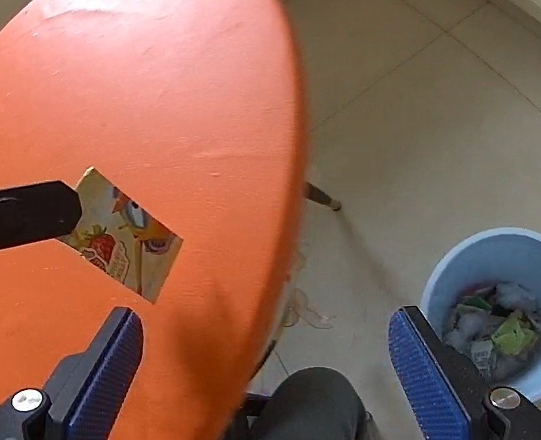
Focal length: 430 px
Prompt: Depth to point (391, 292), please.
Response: About 755 millimetres.

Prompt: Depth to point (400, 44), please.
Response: About 919 millimetres.

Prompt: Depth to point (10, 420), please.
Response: About 65 millimetres.

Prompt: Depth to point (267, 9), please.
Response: About 201 millimetres.

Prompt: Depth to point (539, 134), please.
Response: About 719 millimetres.

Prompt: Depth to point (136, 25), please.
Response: About 249 millimetres.

